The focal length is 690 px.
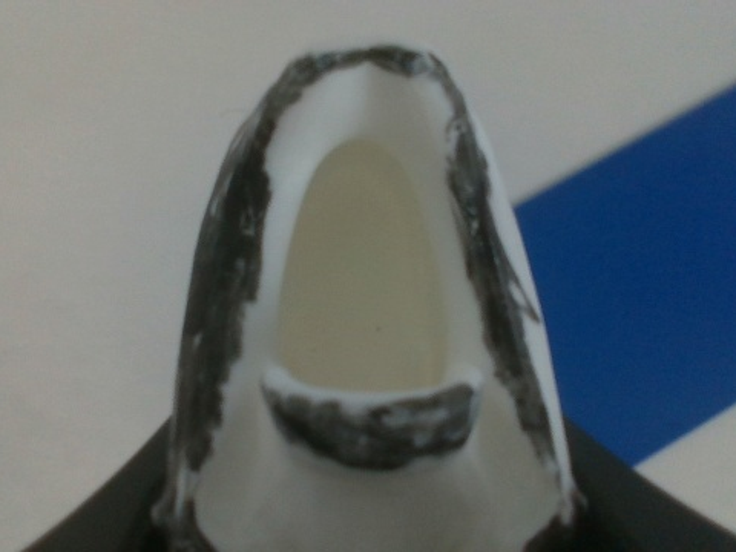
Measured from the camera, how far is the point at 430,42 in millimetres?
267

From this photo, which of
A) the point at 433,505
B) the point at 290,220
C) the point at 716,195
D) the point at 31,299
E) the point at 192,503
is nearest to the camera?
the point at 433,505

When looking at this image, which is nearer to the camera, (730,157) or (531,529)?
(531,529)

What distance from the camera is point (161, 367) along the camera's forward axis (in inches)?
9.35

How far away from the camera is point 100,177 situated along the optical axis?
0.788 ft

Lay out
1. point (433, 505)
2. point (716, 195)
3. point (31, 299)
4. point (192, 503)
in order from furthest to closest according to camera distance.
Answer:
point (716, 195) > point (31, 299) > point (192, 503) > point (433, 505)

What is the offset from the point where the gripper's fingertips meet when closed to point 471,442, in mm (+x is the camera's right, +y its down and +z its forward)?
(13, -12, -39)

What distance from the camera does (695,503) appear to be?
0.820 feet

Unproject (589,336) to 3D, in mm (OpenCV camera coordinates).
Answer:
(80, 22, 254)

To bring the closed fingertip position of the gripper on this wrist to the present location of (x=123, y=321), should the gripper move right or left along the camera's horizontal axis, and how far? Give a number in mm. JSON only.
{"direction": "left", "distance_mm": 83}

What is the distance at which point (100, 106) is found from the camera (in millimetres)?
243

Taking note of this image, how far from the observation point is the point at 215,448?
0.072m

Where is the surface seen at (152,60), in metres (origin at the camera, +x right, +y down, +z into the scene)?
(-0.077, -0.077, 0.247)

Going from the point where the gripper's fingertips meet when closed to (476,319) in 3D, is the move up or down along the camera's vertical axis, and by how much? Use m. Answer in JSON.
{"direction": "up", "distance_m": 0.021}

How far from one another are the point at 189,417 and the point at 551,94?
0.210 meters

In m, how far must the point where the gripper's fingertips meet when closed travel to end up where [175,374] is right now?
0.134

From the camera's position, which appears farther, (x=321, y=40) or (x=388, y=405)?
(x=321, y=40)

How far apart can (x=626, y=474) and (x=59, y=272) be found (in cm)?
20.2

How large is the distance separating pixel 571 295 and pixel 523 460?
15.8 cm

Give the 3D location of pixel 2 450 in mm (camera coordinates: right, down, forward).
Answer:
(-121, 58, 227)

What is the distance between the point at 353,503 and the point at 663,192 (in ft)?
0.752

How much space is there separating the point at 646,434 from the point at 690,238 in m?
0.074

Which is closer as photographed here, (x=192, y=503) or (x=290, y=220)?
(x=192, y=503)

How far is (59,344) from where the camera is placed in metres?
0.234

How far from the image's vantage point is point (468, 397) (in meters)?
0.085

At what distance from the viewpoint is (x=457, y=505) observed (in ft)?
0.246

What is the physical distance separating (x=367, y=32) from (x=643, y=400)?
169 mm
